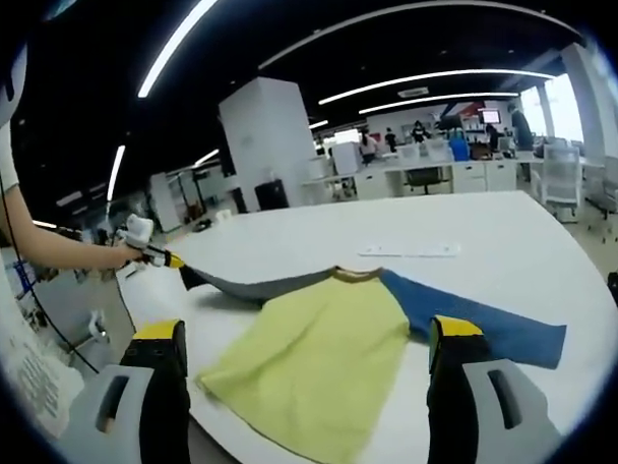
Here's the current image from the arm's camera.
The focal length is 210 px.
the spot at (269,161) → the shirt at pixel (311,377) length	3.07 meters
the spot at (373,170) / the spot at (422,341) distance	2.38 meters
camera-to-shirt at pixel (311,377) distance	0.27 meters
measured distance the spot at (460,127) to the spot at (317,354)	6.49 meters
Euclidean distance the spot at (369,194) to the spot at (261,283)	2.13 meters
